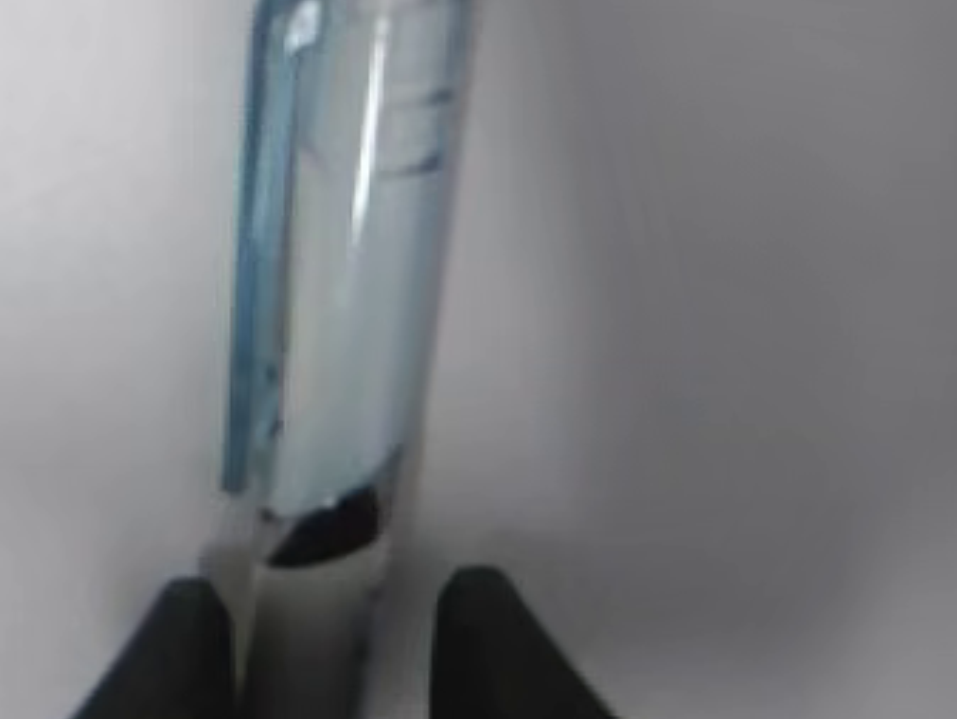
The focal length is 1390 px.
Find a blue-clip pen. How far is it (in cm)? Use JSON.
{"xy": [362, 24], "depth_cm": 9.8}
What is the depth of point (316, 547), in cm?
11.1
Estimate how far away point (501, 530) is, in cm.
12.0
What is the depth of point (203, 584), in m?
0.115
